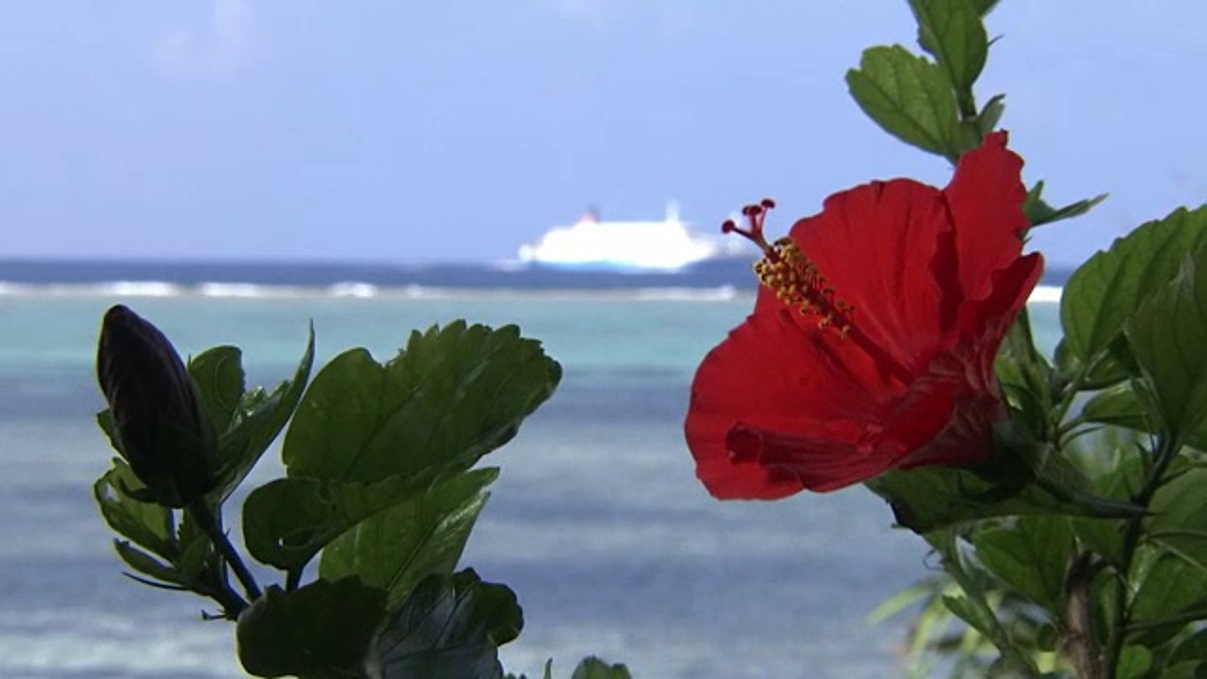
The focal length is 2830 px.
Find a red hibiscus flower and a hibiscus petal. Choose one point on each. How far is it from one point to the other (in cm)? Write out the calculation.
Red hibiscus flower: pixel (870, 336), depth ~ 73.5 cm
Hibiscus petal: pixel (772, 397), depth ~ 73.8 cm
Gap in the image plane ~ 3.0 cm
Depth gap = 73.8 - 73.5 = 0.3 cm
Distance = sqrt(gap in the image plane**2 + depth gap**2) = sqrt(3.0**2 + 0.3**2) = 3.0 cm
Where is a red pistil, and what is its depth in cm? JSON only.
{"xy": [806, 285], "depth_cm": 73.9}
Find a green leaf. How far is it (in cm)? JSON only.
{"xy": [419, 406], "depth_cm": 67.5}
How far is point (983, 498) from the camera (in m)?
0.684
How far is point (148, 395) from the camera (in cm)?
62.6
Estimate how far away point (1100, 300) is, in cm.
80.5
